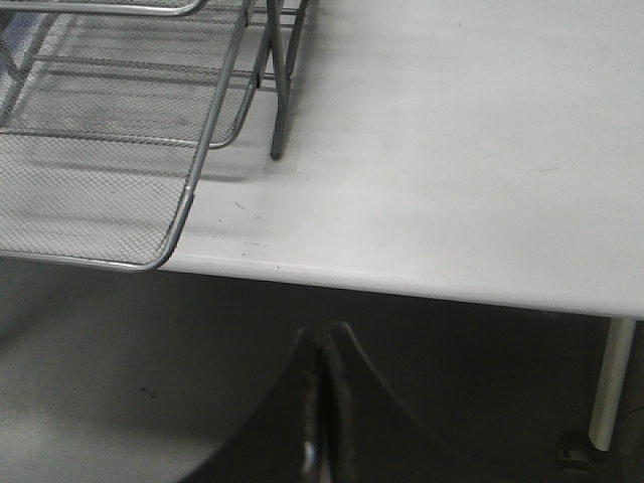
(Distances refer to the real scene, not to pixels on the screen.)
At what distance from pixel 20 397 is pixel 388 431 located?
4.338 feet

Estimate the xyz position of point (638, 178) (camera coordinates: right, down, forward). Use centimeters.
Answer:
(27.8, -4.5, 43.6)

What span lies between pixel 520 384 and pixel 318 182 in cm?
79.0

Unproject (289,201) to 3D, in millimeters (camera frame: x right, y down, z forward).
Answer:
(-26, -25, 441)

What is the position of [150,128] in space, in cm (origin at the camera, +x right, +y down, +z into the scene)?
(-16.3, -9.9, 48.3)

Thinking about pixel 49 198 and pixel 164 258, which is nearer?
pixel 164 258

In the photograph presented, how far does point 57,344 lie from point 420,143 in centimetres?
108.4

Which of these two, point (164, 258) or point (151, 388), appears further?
point (151, 388)

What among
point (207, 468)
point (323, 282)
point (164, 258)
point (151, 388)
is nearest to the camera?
point (207, 468)

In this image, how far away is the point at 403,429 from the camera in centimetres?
7.2

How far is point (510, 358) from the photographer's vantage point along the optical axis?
103.8 cm

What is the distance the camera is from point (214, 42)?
53.7 cm

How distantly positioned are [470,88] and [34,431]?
114.1cm

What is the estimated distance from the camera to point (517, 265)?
400 mm

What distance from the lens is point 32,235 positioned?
439 mm

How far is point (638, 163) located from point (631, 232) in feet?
0.248

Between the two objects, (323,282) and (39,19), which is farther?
(39,19)

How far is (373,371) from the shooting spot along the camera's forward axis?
0.090 metres

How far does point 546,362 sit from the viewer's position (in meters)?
1.029

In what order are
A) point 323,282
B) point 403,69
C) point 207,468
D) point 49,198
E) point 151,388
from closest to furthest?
point 207,468, point 323,282, point 49,198, point 403,69, point 151,388

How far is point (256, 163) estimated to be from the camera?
1.522 ft

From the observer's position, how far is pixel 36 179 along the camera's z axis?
0.469m

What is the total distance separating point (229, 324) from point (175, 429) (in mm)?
244
